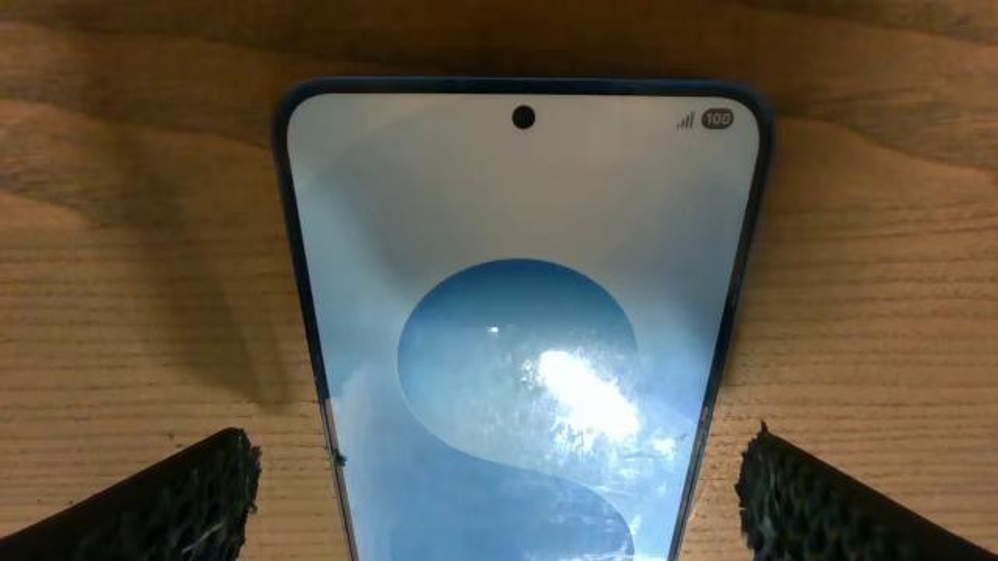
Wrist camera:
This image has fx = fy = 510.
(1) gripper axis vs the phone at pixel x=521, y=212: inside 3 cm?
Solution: No.
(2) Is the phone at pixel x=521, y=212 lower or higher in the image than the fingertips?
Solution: Higher.
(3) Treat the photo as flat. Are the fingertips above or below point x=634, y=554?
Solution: Above.
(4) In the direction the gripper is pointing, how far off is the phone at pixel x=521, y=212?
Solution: 0.8 cm.
